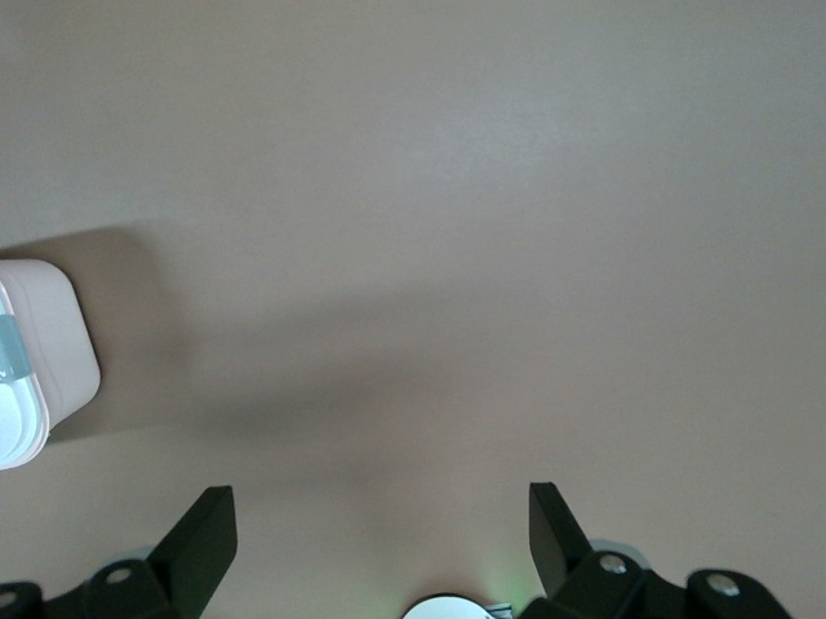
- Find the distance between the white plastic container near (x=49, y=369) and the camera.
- about 52.9 cm
